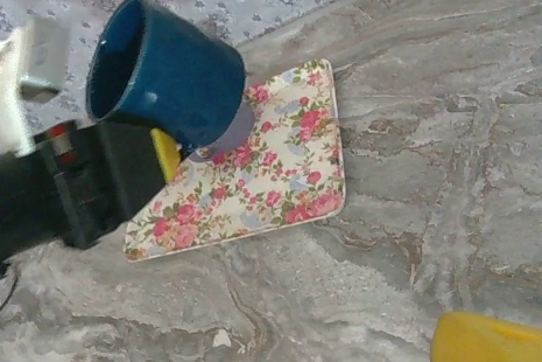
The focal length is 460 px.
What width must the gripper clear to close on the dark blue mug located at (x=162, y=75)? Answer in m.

0.071 m

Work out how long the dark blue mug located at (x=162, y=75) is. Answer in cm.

10.7 cm

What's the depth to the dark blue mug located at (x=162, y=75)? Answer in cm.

27.1 cm

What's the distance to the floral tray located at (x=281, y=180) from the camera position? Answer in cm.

50.3 cm

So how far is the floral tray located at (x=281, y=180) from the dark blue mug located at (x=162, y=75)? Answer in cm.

26.6 cm

